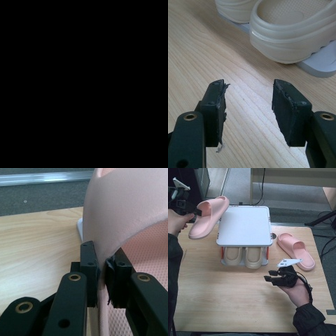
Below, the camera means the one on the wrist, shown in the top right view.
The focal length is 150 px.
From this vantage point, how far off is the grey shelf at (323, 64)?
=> 19.3 cm
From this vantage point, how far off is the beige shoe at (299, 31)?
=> 16.0 cm
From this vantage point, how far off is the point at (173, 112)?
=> 19.4 cm
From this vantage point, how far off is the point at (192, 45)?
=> 25.5 cm
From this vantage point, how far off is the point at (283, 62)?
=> 19.1 cm
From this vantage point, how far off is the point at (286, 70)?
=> 20.8 cm
